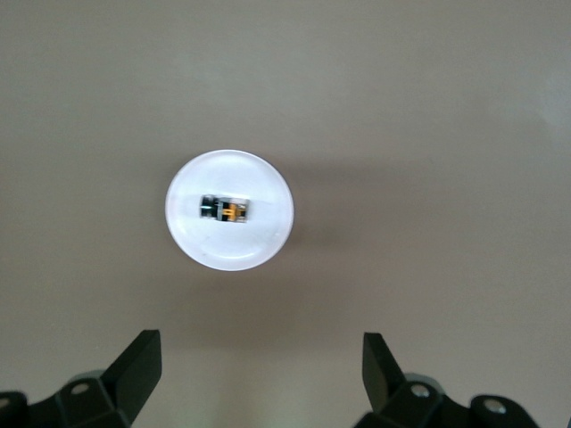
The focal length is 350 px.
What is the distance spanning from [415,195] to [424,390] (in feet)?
1.535

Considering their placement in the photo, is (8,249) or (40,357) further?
(40,357)

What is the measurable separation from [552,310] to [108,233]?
2.493ft

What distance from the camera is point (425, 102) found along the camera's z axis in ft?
1.635

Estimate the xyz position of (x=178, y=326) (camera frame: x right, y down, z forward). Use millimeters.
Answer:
(-182, 186, 574)

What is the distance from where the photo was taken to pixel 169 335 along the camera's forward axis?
57.7 centimetres

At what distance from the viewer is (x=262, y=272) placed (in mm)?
556

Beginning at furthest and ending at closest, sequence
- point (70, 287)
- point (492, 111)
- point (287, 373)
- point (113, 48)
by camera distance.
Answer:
point (287, 373) > point (70, 287) > point (492, 111) > point (113, 48)

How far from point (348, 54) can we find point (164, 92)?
0.259 m

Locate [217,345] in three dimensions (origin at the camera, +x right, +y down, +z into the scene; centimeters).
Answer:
(-12.0, 22.2, 58.7)

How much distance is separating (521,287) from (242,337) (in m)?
0.487

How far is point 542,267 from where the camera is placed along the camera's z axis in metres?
0.583

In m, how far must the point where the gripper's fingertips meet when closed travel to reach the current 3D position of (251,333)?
0.446

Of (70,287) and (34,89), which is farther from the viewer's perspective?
(70,287)

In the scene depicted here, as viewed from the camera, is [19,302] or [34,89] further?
[19,302]

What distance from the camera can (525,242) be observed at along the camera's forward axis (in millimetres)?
568

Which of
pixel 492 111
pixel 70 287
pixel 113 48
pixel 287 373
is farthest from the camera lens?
pixel 287 373

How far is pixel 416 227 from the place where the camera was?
55.0 centimetres

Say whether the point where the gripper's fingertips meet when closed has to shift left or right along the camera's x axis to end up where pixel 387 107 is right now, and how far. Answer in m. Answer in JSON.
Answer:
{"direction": "right", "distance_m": 0.155}

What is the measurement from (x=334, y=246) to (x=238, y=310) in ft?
0.626

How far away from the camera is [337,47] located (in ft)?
1.548

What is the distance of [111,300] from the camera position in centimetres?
55.5

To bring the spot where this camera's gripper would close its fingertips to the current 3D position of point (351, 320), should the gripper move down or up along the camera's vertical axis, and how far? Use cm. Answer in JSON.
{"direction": "down", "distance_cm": 11.9}

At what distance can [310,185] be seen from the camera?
522mm

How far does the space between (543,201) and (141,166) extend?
2.065 ft

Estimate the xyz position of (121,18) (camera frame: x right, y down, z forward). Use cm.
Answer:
(-21.7, -25.8, 44.6)

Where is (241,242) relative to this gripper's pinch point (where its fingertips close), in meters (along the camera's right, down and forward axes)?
(-0.061, -0.017, 0.374)
